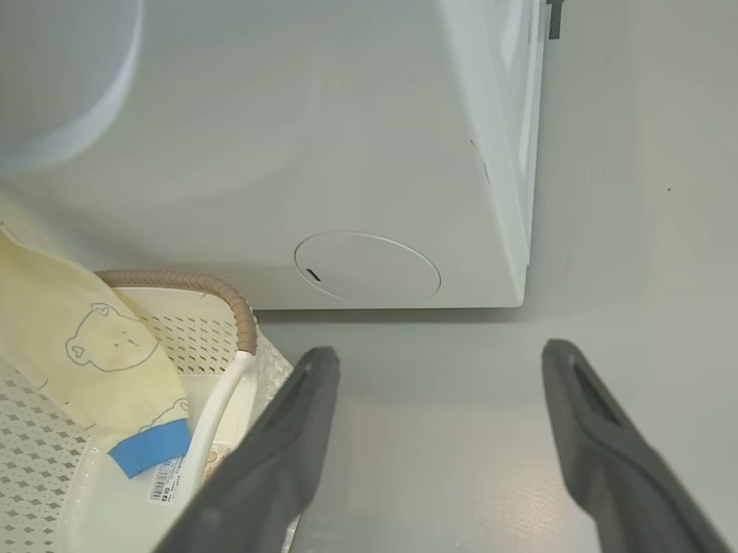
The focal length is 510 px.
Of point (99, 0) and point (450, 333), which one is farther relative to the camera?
point (450, 333)

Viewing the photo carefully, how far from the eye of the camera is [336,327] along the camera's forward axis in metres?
0.458

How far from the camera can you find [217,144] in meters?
0.282

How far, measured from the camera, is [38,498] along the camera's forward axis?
0.463 meters

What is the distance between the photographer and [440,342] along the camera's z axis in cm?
40.8

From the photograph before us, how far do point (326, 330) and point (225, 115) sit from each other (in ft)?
0.782

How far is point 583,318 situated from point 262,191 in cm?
24.4

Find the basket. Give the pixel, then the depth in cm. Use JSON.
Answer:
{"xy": [4, 513], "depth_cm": 43.6}

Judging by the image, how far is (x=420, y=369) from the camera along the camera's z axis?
403mm

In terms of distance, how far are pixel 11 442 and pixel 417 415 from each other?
0.337m

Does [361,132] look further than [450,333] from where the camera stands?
No

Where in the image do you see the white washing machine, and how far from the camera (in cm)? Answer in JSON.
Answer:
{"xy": [316, 107], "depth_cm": 24.3}

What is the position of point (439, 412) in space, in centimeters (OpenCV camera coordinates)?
(5.3, 10.2, 37.9)

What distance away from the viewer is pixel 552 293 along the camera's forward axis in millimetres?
391

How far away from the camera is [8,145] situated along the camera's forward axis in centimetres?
35.3

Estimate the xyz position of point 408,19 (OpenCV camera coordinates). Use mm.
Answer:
(15, -96, 192)

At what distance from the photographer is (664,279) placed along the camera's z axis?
360mm

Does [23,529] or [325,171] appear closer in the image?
[325,171]

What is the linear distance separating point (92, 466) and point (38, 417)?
7.1 cm
